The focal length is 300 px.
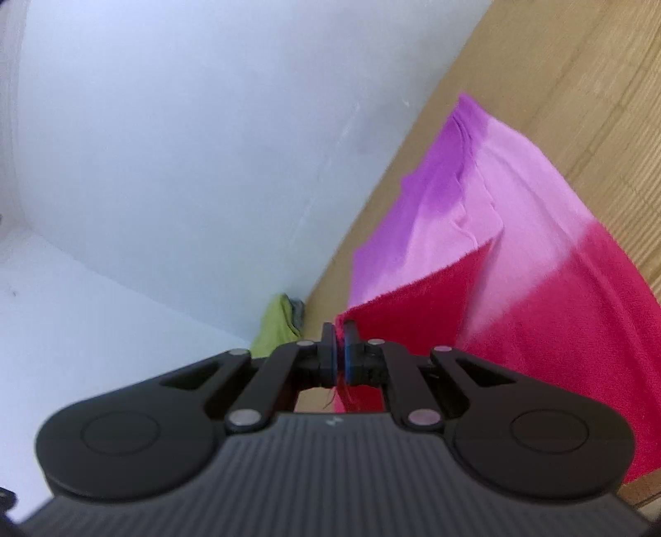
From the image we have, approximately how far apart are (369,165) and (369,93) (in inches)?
7.69

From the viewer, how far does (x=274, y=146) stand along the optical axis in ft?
2.45

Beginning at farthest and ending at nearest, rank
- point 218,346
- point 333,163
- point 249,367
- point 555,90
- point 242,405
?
point 218,346
point 333,163
point 555,90
point 249,367
point 242,405

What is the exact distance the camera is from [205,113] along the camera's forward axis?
677mm

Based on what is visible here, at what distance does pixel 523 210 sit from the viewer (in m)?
0.24

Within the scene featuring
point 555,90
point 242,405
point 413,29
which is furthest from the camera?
point 413,29

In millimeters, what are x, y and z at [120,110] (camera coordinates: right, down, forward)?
(-577, -466, 639)

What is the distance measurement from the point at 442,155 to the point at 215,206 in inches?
26.69

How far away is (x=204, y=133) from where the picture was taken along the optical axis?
2.336 ft

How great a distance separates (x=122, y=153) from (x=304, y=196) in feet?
1.93

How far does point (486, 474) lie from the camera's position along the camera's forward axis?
40mm

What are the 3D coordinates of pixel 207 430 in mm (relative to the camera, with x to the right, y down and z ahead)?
(-24, 32, 54)

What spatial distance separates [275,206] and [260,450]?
858mm

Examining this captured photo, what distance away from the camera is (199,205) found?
866mm

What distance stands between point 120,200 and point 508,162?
106.2cm

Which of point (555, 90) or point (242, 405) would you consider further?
point (555, 90)

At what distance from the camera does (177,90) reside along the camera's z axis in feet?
2.05

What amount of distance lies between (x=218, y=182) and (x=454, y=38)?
74.1 centimetres

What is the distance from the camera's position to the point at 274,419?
2.36 inches

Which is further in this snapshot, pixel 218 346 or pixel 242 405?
pixel 218 346

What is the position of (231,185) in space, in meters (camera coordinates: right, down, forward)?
(-0.257, -0.254, 0.822)

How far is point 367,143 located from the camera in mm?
728

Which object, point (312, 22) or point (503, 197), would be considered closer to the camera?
point (503, 197)
